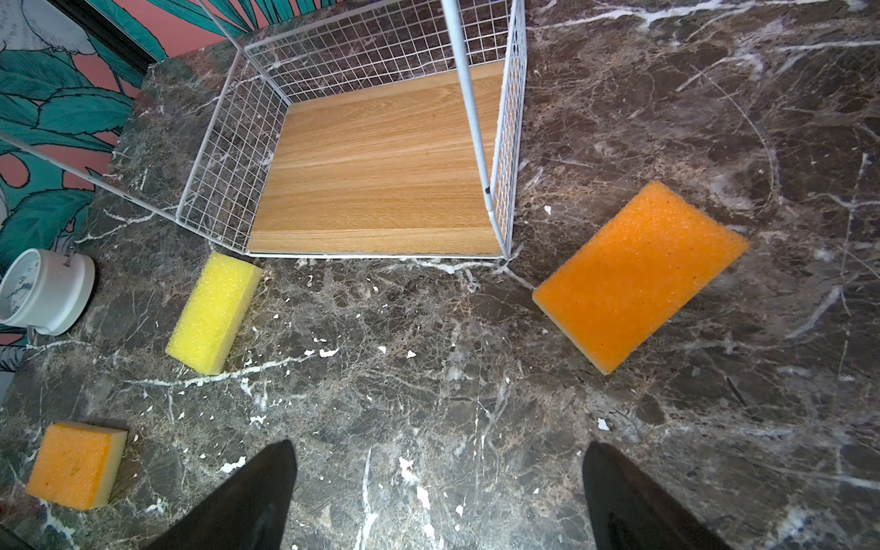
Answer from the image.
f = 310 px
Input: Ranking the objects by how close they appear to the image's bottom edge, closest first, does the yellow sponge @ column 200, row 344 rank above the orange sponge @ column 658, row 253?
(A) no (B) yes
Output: B
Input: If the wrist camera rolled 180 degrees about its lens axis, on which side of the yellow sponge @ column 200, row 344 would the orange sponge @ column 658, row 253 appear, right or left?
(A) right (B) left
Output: B
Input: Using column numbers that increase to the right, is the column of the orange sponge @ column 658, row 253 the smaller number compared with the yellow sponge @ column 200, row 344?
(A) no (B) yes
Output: A
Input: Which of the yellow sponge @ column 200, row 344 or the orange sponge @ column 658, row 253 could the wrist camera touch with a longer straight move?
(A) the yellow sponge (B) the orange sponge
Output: A
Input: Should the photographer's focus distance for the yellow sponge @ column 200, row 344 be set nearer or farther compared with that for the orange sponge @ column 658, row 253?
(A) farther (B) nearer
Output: A
